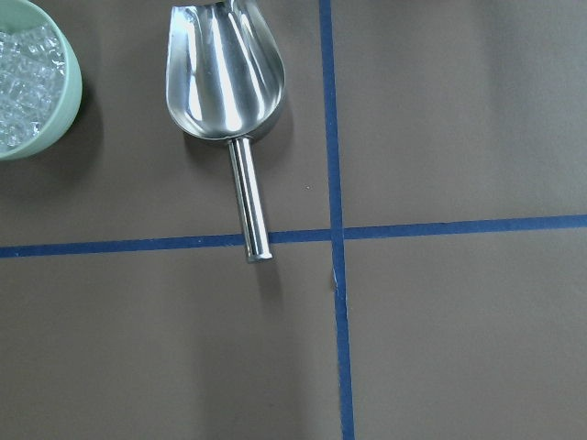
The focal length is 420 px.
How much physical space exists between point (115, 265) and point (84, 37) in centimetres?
21.2

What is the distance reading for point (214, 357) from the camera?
0.358 metres

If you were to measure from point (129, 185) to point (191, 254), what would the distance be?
83mm

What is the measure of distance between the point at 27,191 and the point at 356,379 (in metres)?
0.333

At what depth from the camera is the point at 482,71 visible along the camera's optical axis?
35.4 centimetres

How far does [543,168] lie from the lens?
1.128ft

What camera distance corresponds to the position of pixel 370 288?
350 mm

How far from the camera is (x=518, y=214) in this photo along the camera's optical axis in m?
0.343

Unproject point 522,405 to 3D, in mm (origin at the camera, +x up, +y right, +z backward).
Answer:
(-147, 179, -333)

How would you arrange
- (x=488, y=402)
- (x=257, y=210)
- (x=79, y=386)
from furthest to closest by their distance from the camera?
(x=79, y=386) > (x=488, y=402) > (x=257, y=210)

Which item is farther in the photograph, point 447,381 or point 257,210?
point 447,381

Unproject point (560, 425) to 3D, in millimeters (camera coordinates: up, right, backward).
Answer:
(-162, 208, -329)

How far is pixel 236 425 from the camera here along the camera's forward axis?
0.352 meters

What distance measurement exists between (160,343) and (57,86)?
0.230m

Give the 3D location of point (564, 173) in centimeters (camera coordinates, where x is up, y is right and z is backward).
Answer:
(3.6, 21.8, -34.2)

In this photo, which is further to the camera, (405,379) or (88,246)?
(88,246)

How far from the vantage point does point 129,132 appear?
379 mm

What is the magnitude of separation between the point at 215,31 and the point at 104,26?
0.114 m

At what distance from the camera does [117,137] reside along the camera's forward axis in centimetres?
37.9

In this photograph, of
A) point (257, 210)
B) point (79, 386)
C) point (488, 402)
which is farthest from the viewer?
point (79, 386)

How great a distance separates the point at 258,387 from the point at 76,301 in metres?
0.176

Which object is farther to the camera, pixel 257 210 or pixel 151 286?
pixel 151 286

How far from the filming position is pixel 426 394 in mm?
340
